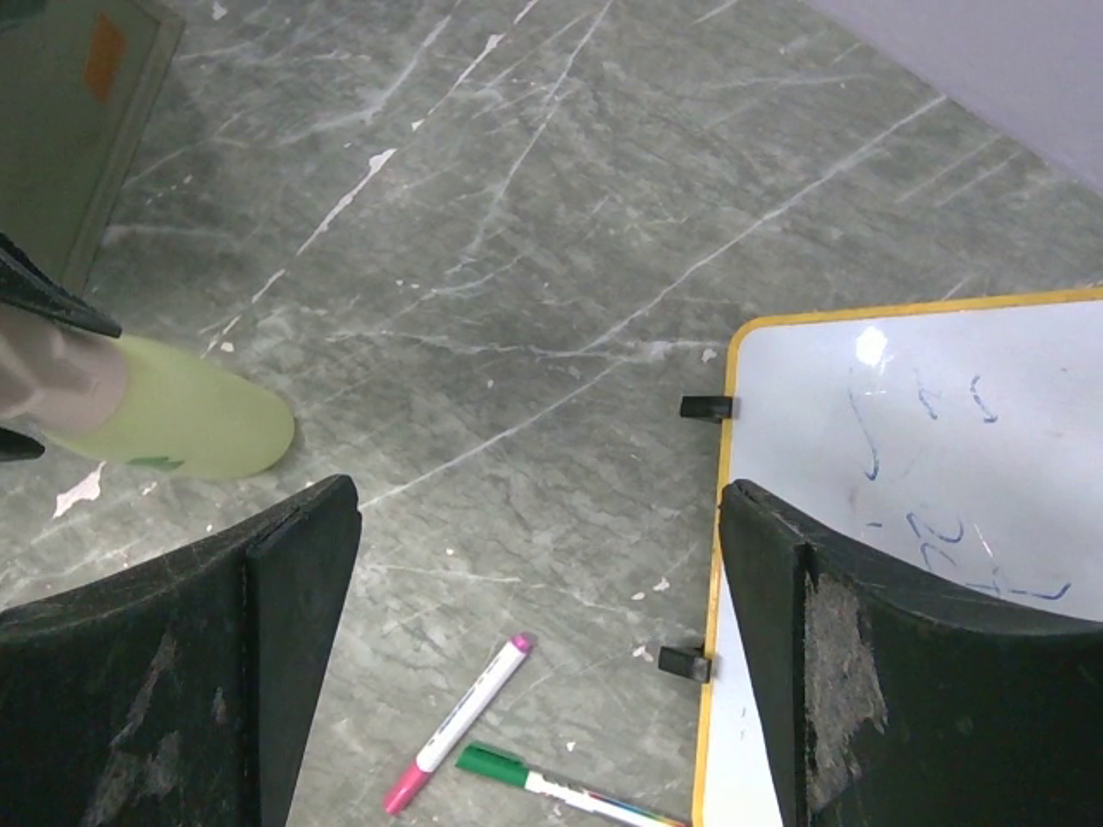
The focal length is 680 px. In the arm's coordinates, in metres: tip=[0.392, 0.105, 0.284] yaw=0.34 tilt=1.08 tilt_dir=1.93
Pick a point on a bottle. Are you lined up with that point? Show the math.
Bottle: pixel (131, 400)
Spot straight below the gripper: (576, 525)
Gap right in the picture ≈ -0.192 m
Gap up in the picture ≈ 0.049 m
Picture right, in the arm's axes = (cos(yaw), sin(yaw)) = (cos(0.34), sin(0.34)) = (0.943, 0.333)
Picture up, in the arm's axes = (-sin(yaw), cos(yaw)) = (-0.333, 0.943)
Move = gap right × picture right + gap up × picture up = -0.192 × (0.943, 0.333) + 0.049 × (-0.333, 0.943) = (-0.197, -0.018) m
Goal = tip + move = (0.392, 0.105) + (-0.197, -0.018) = (0.195, 0.087) m
Distance to move = √((-0.197)² + (-0.018)²) = 0.198 m
Lined up (within 0.02 m)? 0.198 ≥ 0.02, so no
